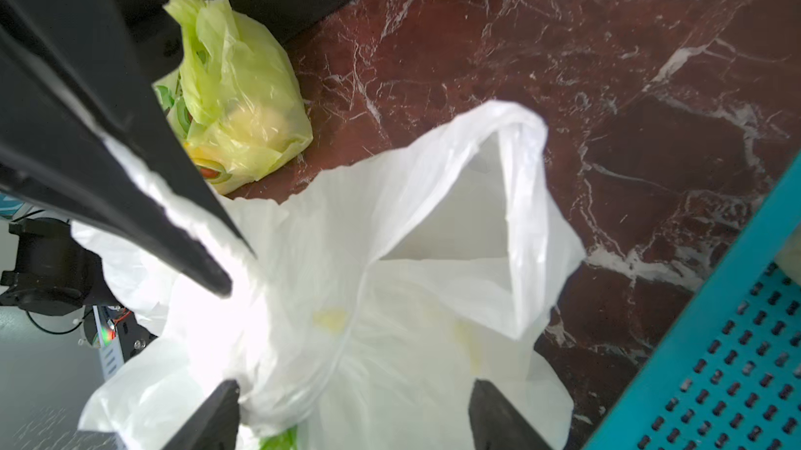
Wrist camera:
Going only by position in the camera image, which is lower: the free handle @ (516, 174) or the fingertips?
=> The fingertips.
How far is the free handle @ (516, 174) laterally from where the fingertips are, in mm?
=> 42 millimeters right.
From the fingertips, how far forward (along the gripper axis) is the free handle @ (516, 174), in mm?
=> 18 millimeters.
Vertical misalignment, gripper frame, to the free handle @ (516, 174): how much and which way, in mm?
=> 57 millimeters up.
